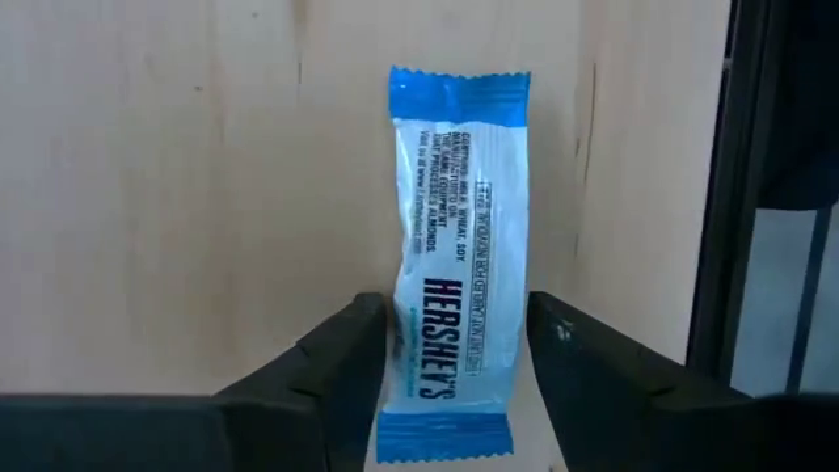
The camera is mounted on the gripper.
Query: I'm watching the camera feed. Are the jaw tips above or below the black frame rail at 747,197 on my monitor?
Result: below
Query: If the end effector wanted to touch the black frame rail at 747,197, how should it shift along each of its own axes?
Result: right by 8.8 cm, then up by 2.4 cm, then forward by 2.7 cm
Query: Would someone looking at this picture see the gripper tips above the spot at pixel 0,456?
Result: yes
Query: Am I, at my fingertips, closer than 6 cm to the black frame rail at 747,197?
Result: no
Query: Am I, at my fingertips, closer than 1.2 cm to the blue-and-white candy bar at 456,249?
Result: no
